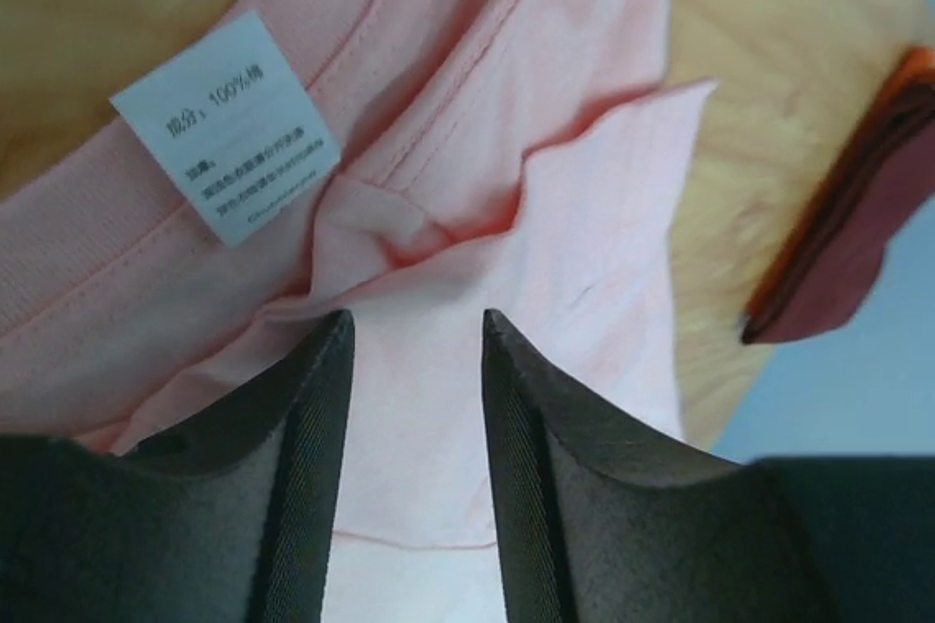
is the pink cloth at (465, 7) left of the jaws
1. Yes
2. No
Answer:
2
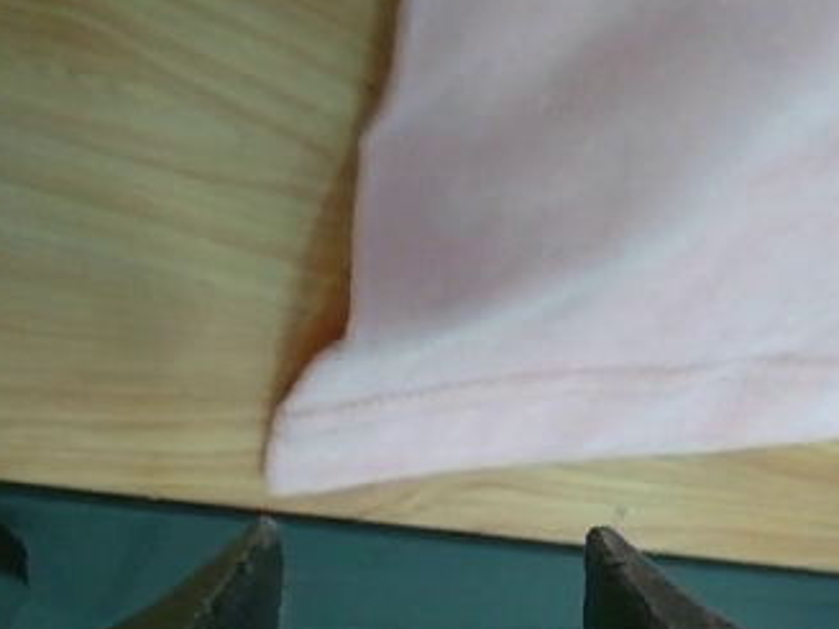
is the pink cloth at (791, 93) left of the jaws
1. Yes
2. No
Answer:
2
